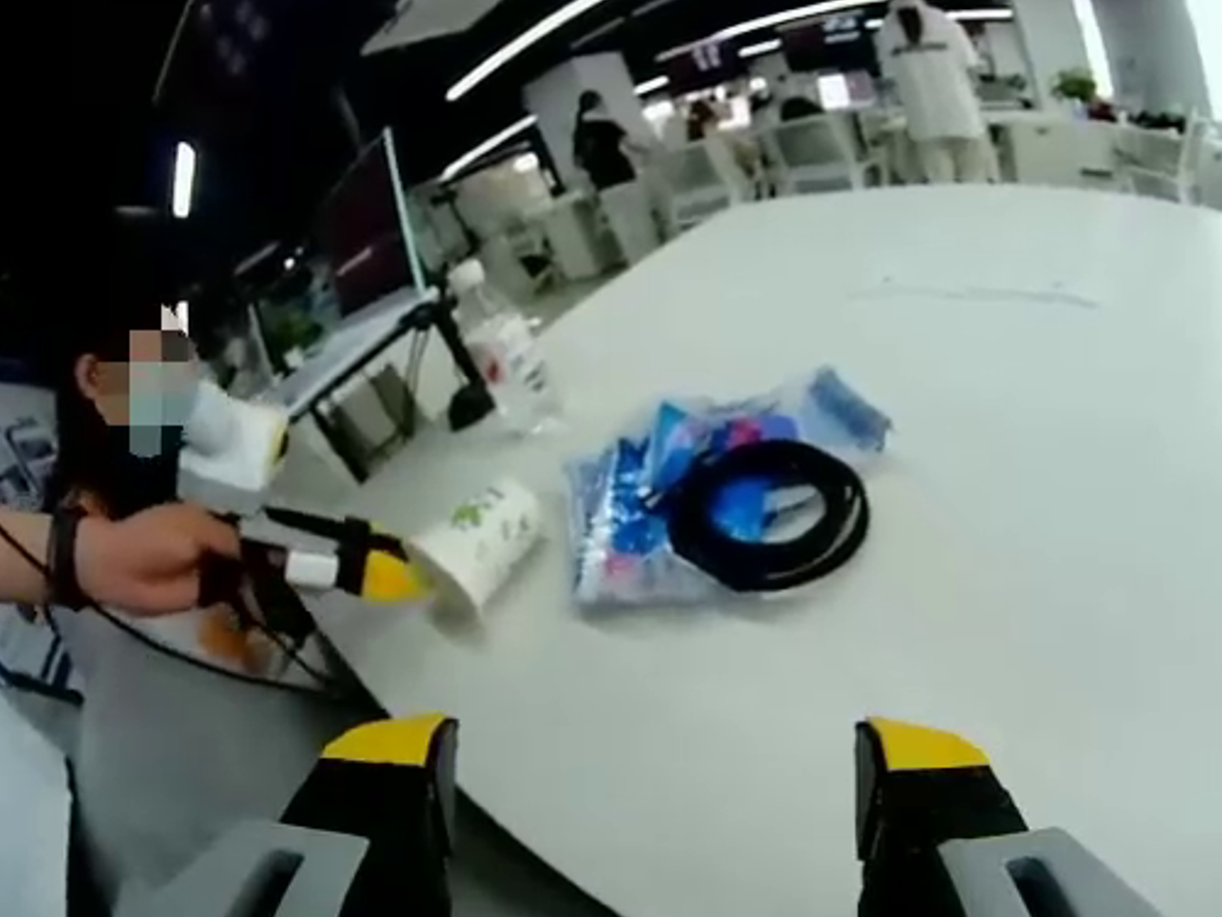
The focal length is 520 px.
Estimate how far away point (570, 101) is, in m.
3.612
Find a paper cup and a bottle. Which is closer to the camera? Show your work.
Paper cup: at (468, 553), depth: about 30.1 cm
Bottle: at (497, 333), depth: about 43.6 cm
Depths: 30.1 < 43.6
Answer: paper cup
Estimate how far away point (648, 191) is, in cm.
306.6
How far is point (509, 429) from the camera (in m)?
0.531
